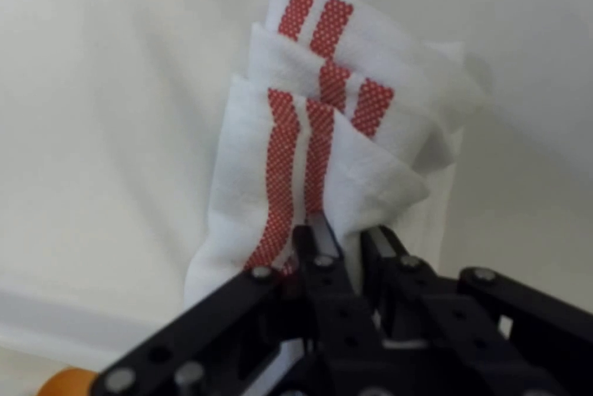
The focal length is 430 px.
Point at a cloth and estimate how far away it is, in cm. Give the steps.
Position in the image: (241, 178)
Edge pixels: (221, 128), (401, 213)
Size in the image = sqrt((401 - 221)**2 + (213 - 128)**2) = 199 px
Real size ~ 7.2 cm
Depth = focal length * real size / size in the image = 430 * 7.2 / 199 = 15.6 cm
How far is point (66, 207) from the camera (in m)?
0.21
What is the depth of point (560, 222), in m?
0.17
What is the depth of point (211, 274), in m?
0.17
